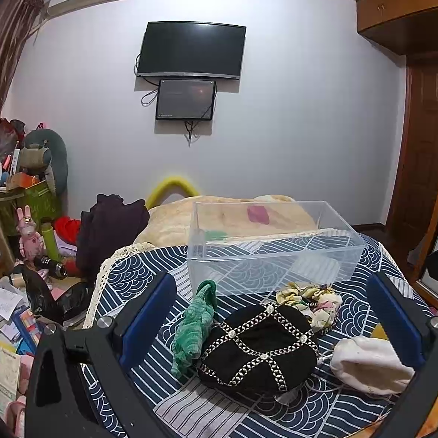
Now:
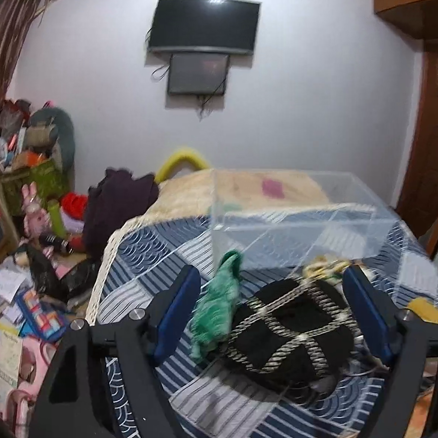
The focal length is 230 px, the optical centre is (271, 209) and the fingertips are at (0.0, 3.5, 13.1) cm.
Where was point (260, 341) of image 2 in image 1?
[229, 359]
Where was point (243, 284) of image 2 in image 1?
[217, 310]
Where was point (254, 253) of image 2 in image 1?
[230, 281]
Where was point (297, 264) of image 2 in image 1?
[271, 290]
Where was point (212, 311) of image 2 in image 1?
[187, 333]
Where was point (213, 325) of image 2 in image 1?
[187, 344]
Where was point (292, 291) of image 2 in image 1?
[258, 316]
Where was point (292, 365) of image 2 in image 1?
[257, 381]
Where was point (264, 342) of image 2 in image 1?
[232, 360]
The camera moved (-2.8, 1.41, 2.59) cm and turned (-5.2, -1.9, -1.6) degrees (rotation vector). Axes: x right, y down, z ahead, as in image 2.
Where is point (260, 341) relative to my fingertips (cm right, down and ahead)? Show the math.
Same point in image 1: (229, 359)
Lens distortion: too large to triangulate
Depth by eye ~ 16.1 cm
Right of the camera ~ -0.9 cm
Down from the camera ~ 10.5 cm
Offset = (right, down, depth) - fingertips = (-0.9, 10.5, 16.1) - (0.0, 3.5, 13.1) = (-0.9, 7.0, 3.0) cm
Between the fingers? no
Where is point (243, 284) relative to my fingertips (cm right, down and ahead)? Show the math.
Same point in image 1: (217, 310)
Lens distortion: too large to triangulate
Depth by eye ~ 26.6 cm
Right of the camera ~ -3.4 cm
Down from the camera ~ 9.1 cm
Offset = (right, down, depth) - fingertips = (-3.4, 9.1, 26.6) - (0.0, 3.5, 13.1) = (-3.4, 5.6, 13.5) cm
Between the fingers? no
